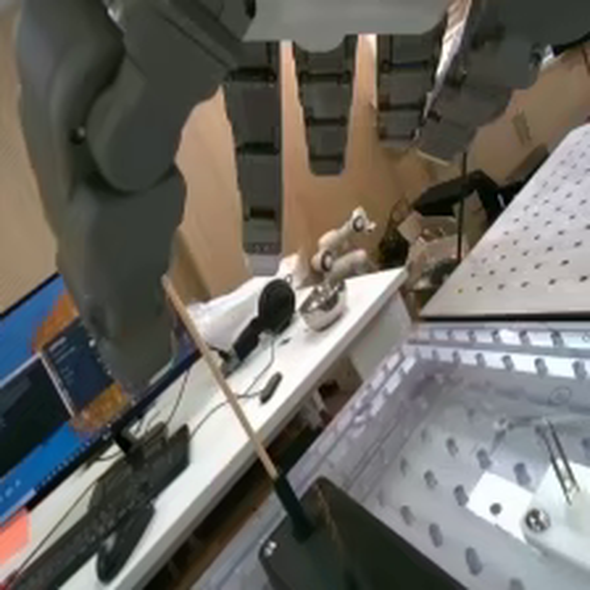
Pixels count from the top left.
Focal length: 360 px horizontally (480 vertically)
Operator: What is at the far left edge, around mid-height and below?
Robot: It is a computer monitor with a mostly blue and orange screen.
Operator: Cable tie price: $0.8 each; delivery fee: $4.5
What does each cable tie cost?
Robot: Each cable tie costs $0.8.
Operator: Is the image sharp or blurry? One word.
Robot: Blurry
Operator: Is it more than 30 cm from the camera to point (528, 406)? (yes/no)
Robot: No.
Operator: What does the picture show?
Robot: Dark grey robot fingers hang over a tilted view of a white desk with a monitor and keyboard, next to a clear perforated plastic container.
